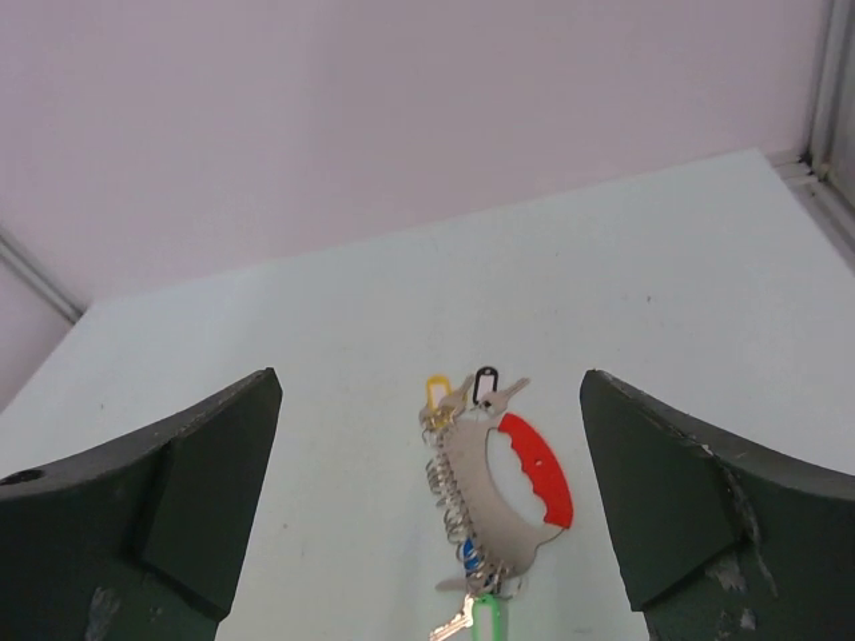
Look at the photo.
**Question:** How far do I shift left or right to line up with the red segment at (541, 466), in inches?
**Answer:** Right: 3.5 in.

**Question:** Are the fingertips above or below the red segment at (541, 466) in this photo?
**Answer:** Above.

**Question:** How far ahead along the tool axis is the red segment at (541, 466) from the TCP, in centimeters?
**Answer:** 9.7 cm.

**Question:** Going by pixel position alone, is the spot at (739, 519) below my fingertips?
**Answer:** Yes.

